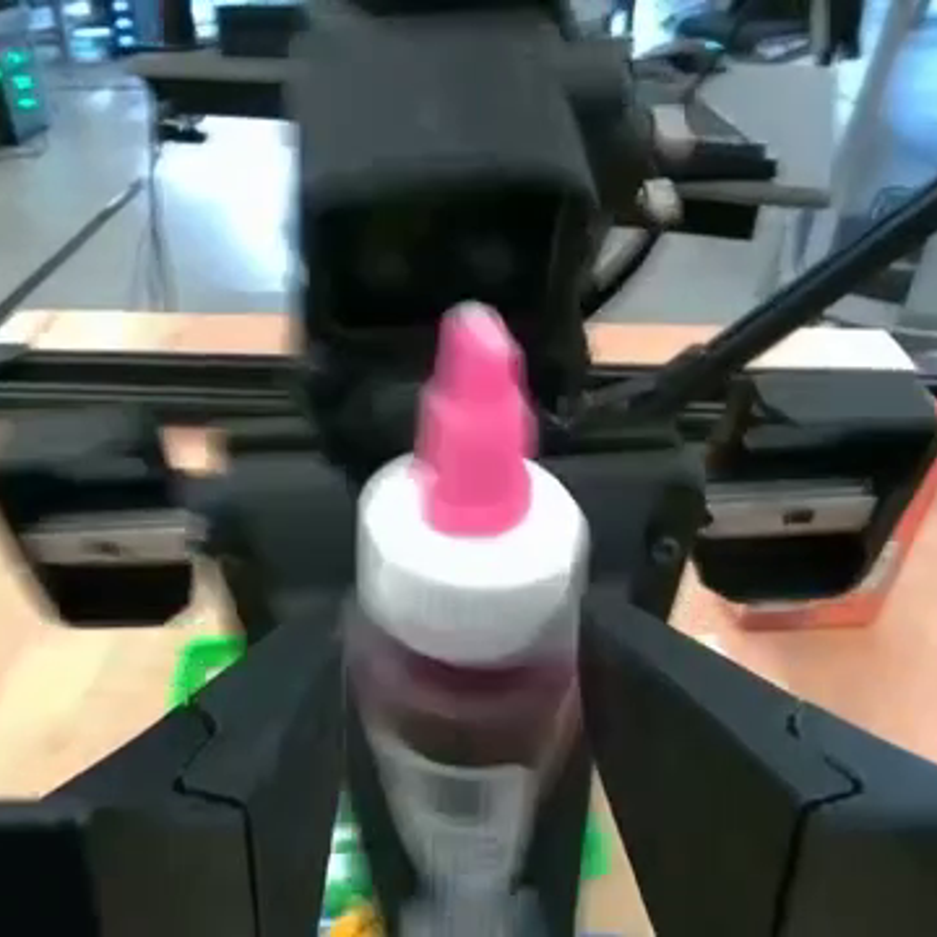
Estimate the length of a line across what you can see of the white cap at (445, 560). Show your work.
Actual size: about 2.7 cm
Opposite edges: (356, 555), (585, 569)
Size in the image = sqrt((585 - 356)^2 + (569 - 555)^2) = 229 px
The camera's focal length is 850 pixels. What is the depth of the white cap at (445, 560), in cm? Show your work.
Distance = focal length * actual size / size in the image = 850 * 2.7 / 229 = 10.0 cm
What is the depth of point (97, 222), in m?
3.383
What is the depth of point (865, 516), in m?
0.165
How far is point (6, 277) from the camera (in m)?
2.958
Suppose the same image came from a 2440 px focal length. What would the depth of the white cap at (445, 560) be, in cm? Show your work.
Distance = focal length * actual size / size in the image = 2440 * 2.7 / 229 = 28.8 cm
